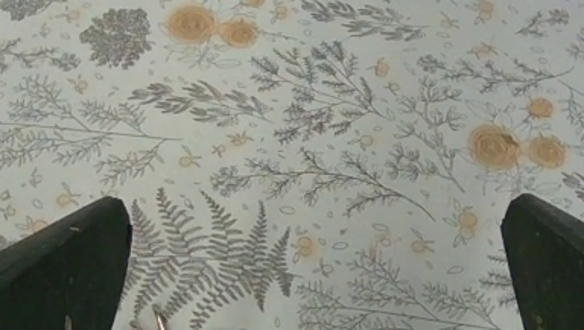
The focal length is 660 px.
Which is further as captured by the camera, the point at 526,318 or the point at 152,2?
the point at 152,2

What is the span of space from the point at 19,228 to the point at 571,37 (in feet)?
1.507

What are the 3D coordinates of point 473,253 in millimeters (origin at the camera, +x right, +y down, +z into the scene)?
(127, 61, 456)

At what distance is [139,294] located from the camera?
440 millimetres

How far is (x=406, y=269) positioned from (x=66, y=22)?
13.28 inches

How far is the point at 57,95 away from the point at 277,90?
169 millimetres

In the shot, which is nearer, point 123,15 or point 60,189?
point 60,189

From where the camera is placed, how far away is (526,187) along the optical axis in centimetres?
47.9

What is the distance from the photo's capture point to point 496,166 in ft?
1.600

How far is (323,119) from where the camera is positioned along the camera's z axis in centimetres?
50.4

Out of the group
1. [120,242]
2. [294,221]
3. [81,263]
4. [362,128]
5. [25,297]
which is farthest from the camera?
[362,128]

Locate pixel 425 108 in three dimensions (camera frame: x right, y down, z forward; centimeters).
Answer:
(10.5, -4.4, 51.0)

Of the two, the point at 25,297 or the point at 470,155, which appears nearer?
the point at 25,297

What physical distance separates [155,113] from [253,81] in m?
0.079

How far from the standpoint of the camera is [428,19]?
1.807 ft

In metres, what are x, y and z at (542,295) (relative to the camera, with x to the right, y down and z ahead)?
(0.048, 0.025, 0.125)

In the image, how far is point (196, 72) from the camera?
52.2 cm

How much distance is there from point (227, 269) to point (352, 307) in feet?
0.285

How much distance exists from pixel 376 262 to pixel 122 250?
1.064 feet

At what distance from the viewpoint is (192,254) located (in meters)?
0.453

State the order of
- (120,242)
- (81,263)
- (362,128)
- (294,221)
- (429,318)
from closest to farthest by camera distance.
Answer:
(81,263)
(120,242)
(429,318)
(294,221)
(362,128)

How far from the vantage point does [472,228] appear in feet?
1.523

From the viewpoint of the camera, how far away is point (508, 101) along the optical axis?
51.4cm
